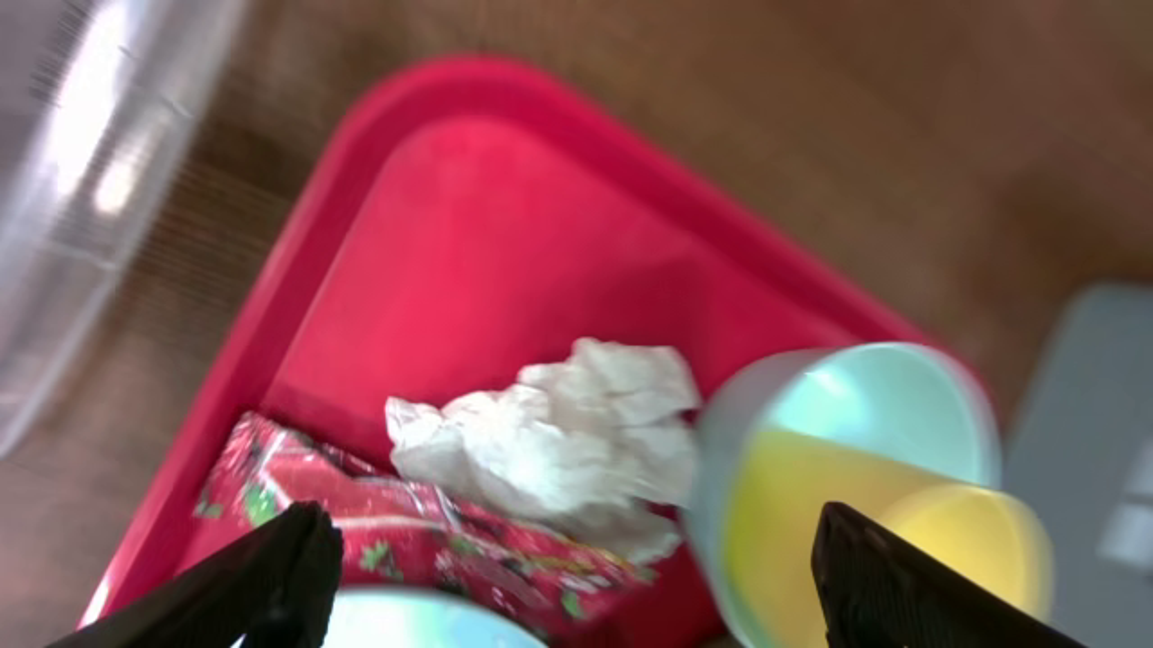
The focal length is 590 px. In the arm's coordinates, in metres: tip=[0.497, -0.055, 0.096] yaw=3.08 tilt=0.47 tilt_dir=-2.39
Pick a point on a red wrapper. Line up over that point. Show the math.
Red wrapper: at (426, 540)
Where the gripper would land: (471, 394)
Gap right in the picture ≈ -0.016 m
Gap up in the picture ≈ -0.044 m
Picture right, in the arm's axes = (cos(yaw), sin(yaw)) = (cos(3.08), sin(3.08)) = (-0.998, 0.062)
Picture up, in the arm's axes = (-sin(yaw), cos(yaw)) = (-0.062, -0.998)
Move = gap right * picture right + gap up * picture up = -0.016 * (-0.998, 0.062) + (-0.044) * (-0.062, -0.998) = (0.019, 0.043) m
Goal = tip + move = (0.497, -0.055) + (0.019, 0.043) = (0.516, -0.012) m
Distance to move = sqrt(0.019^2 + 0.043^2) = 0.047 m
Already lined up (within 0.02 m)? 0.047 >= 0.02, so no
